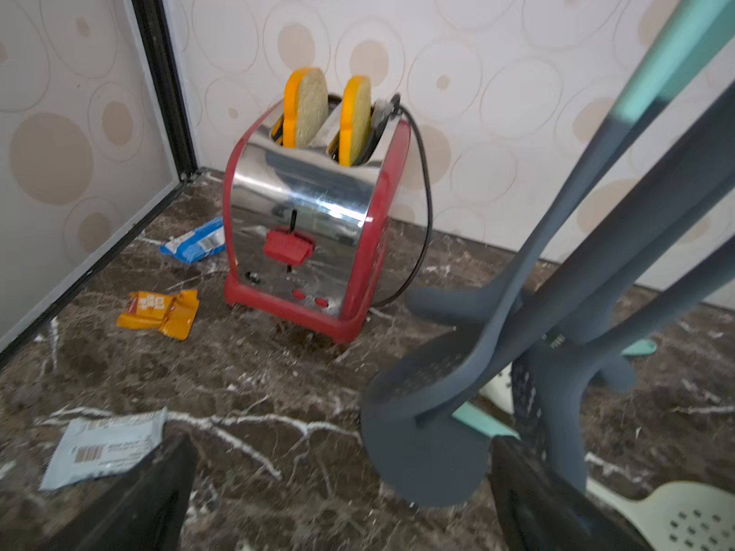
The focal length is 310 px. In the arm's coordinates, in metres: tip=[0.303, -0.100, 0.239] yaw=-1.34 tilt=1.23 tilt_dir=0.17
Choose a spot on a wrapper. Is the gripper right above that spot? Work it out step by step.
Wrapper: pixel (107, 448)
Spot straight below the gripper: (297, 536)
Error right in the image ≈ -0.173 m
Error up in the image ≈ 0.055 m
Image right, in the arm's axes = (cos(yaw), sin(yaw)) = (cos(-1.34), sin(-1.34)) = (0.229, -0.973)
Image up, in the arm's axes = (-sin(yaw), cos(yaw)) = (0.973, 0.229)
Move = error right × image right + error up × image up = -0.173 × (0.229, -0.973) + 0.055 × (0.973, 0.229) = (0.014, 0.181) m
New position = tip + move = (0.303, -0.100) + (0.014, 0.181) = (0.317, 0.081) m
Length of the move = √(0.014² + 0.181²) = 0.182 m
Lined up (within 0.02 m)? 0.182 ≥ 0.02, so no
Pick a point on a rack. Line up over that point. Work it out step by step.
Rack: pixel (427, 458)
Spot straight below the gripper: (297, 536)
Error right in the image ≈ 0.127 m
Error up in the image ≈ 0.059 m
Image right, in the arm's axes = (cos(yaw), sin(yaw)) = (cos(-1.34), sin(-1.34)) = (0.229, -0.973)
Image up, in the arm's axes = (-sin(yaw), cos(yaw)) = (0.973, 0.229)
Move = error right × image right + error up × image up = 0.127 × (0.229, -0.973) + 0.059 × (0.973, 0.229) = (0.086, -0.110) m
New position = tip + move = (0.303, -0.100) + (0.086, -0.110) = (0.389, -0.210) m
Length of the move = √(0.086² + (-0.110)²) = 0.140 m
Lined up already (within 0.02 m)? 0.140 ≥ 0.02, so no
